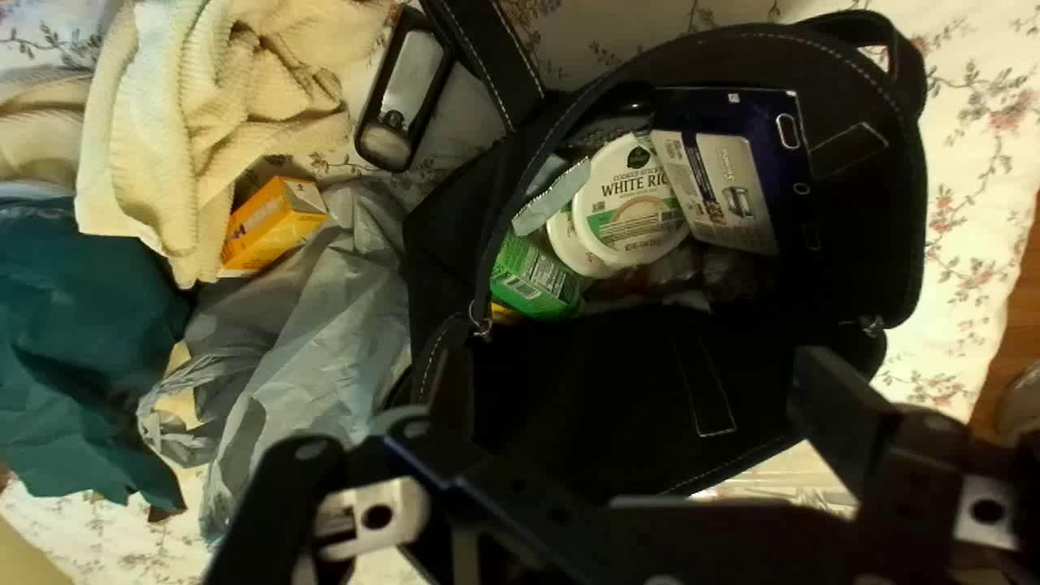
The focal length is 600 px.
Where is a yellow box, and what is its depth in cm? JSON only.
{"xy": [279, 216], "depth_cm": 56.5}
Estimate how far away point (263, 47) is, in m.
0.485
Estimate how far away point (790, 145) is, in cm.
42.9
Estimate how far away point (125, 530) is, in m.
0.972
